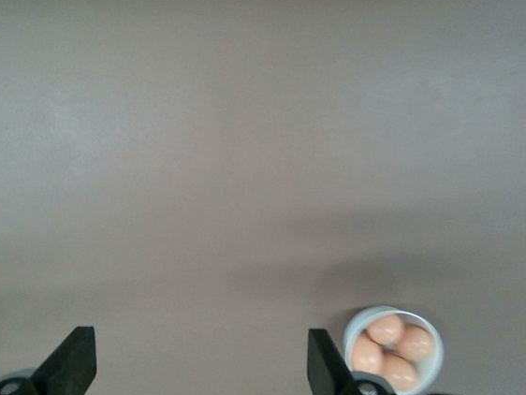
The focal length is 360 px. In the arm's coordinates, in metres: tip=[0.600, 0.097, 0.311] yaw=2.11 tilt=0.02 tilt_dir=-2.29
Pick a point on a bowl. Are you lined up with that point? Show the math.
Bowl: pixel (429, 367)
Spot straight below the gripper: (219, 227)
Gap right in the image ≈ 0.260 m
Gap up in the image ≈ -0.174 m
Image right, in the arm's axes = (cos(yaw), sin(yaw)) = (cos(2.11), sin(2.11)) = (-0.513, 0.858)
Image up, in the arm's axes = (-sin(yaw), cos(yaw)) = (-0.858, -0.513)
Move = gap right × image right + gap up × image up = 0.260 × (-0.513, 0.858) + (-0.174) × (-0.858, -0.513) = (0.016, 0.312) m
Target = tip + move = (0.600, 0.097) + (0.016, 0.312) = (0.616, 0.409) m
Length of the move = √(0.016² + 0.312²) = 0.312 m
Lined up (within 0.02 m)? 0.312 ≥ 0.02, so no
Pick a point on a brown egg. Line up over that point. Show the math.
Brown egg: pixel (415, 345)
Spot straight below the gripper: (219, 227)
Gap right in the image ≈ 0.239 m
Gap up in the image ≈ -0.143 m
Image right, in the arm's axes = (cos(yaw), sin(yaw)) = (cos(2.11), sin(2.11)) = (-0.513, 0.858)
Image up, in the arm's axes = (-sin(yaw), cos(yaw)) = (-0.858, -0.513)
Move = gap right × image right + gap up × image up = 0.239 × (-0.513, 0.858) + (-0.143) × (-0.858, -0.513) = (0.000, 0.278) m
Target = tip + move = (0.600, 0.097) + (0.000, 0.278) = (0.600, 0.375) m
Length of the move = √(0.000² + 0.278²) = 0.278 m
Lined up before the move (within 0.02 m)? 0.278 ≥ 0.02, so no
